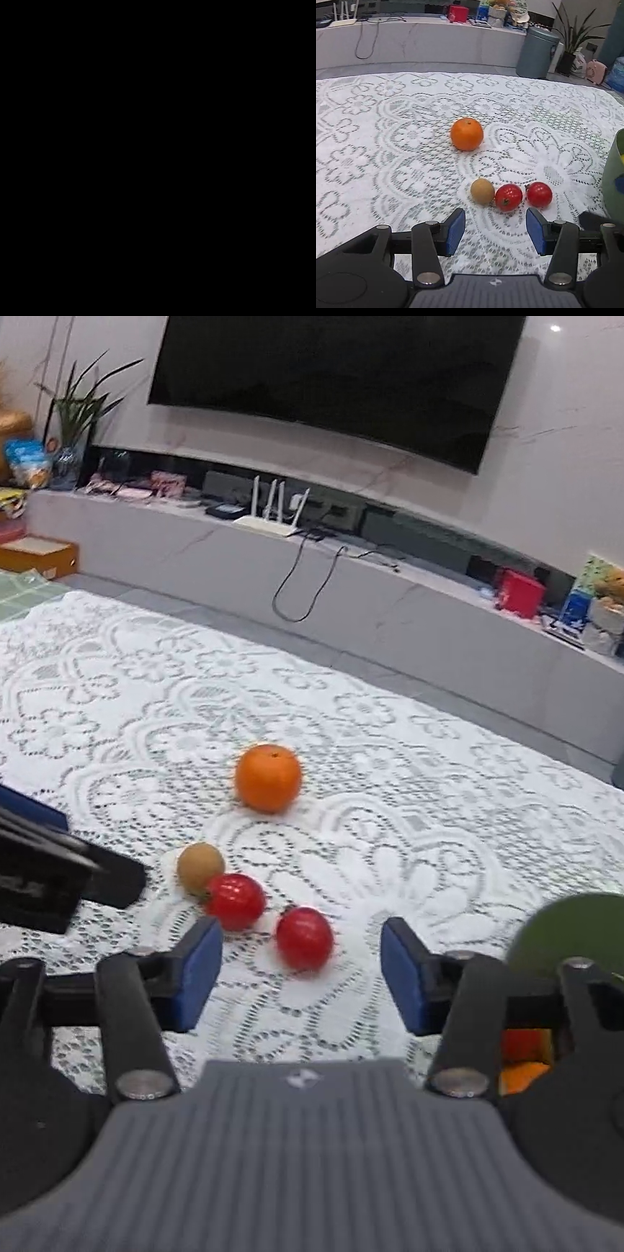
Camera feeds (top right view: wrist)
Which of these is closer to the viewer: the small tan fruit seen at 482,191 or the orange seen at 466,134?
The small tan fruit

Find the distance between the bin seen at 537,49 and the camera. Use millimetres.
Around 1483 millimetres

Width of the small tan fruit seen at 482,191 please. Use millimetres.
Around 27 millimetres

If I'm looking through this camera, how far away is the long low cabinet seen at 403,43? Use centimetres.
Around 131.3 centimetres

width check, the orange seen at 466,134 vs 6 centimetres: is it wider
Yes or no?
No

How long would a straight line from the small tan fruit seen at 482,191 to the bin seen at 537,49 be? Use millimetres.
Around 1540 millimetres

